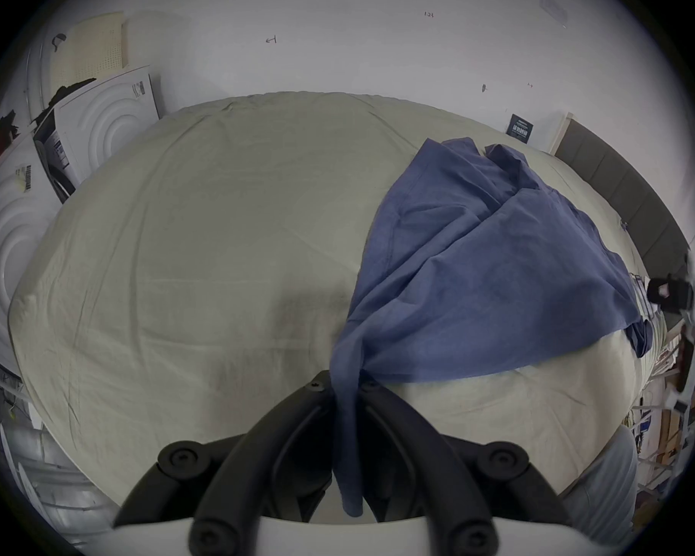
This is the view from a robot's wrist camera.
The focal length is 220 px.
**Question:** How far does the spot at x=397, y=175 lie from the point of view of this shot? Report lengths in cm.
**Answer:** Its depth is about 23.7 cm.

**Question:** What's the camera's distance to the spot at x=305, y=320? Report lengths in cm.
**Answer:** Roughly 13.2 cm from the viewpoint.

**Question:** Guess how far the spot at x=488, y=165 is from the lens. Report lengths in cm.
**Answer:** 28.3 cm from the camera.

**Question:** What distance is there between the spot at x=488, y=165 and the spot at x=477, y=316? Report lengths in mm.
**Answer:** They're about 297 mm apart.

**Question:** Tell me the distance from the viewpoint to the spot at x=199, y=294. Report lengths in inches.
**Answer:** 5.2 in.

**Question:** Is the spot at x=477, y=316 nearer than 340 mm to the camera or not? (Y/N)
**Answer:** Y.

